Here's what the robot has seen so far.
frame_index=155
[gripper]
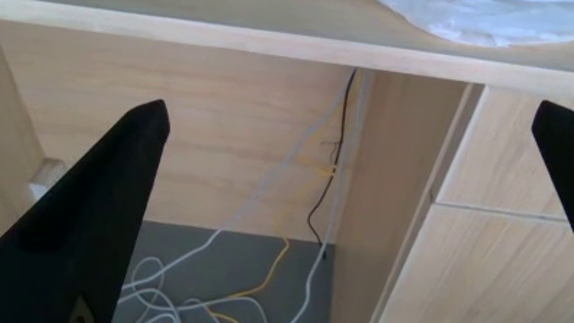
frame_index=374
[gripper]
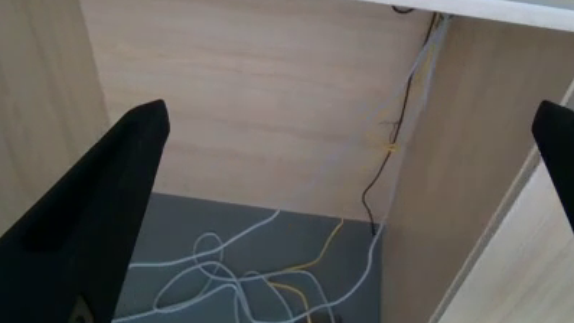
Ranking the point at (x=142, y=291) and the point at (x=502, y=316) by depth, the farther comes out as the point at (x=142, y=291).
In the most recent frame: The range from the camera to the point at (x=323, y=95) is 1.020 metres.
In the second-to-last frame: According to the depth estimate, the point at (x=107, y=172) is 0.097 metres from the camera.
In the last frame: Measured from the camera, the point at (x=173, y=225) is 1.286 metres away.
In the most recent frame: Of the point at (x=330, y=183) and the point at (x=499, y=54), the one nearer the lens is the point at (x=499, y=54).
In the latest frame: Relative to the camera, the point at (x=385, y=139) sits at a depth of 1.080 metres.
